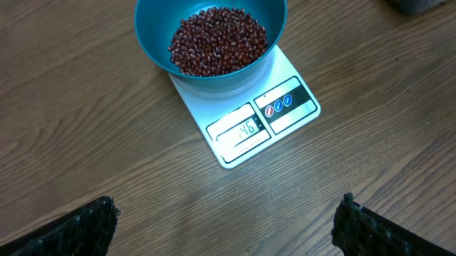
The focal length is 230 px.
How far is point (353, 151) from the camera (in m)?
0.305
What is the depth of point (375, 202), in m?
0.287
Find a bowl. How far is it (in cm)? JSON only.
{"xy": [159, 15], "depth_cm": 28.9}
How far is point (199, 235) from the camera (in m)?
0.291
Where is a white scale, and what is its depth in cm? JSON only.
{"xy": [244, 119], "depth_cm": 30.5}
